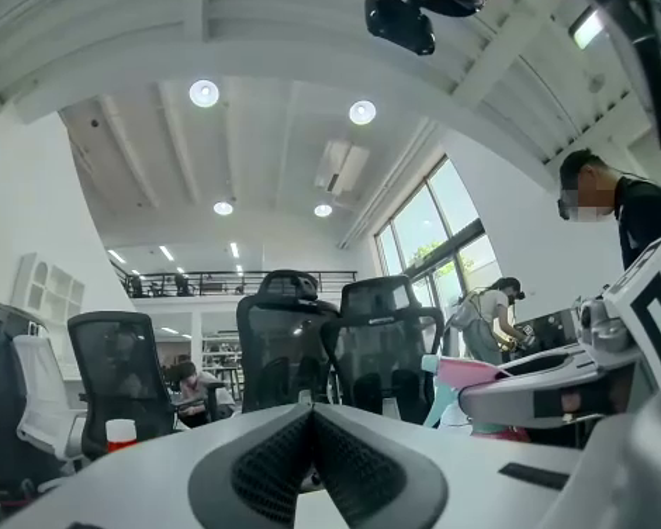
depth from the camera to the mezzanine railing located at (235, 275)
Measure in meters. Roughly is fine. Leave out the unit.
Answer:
5.2
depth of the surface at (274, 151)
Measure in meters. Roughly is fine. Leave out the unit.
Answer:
4.5
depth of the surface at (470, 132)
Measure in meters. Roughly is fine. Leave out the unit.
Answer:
1.6
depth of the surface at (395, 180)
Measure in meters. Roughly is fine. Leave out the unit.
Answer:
4.4
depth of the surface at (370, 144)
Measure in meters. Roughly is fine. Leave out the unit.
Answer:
4.4
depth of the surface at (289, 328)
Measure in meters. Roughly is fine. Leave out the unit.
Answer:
0.8
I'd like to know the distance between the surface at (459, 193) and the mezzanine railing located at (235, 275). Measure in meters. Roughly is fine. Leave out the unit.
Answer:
5.3
